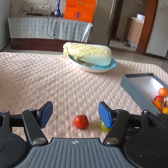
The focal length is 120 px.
The red fruit at (80, 121) width (centimeters)? Tell me briefly.
Answer: About 3.0 centimeters.
I want to know how far the red fruit at (80, 121) is from the camera. (Unit: centimeters) Tell me briefly.
Answer: 23.1 centimeters, roughly.
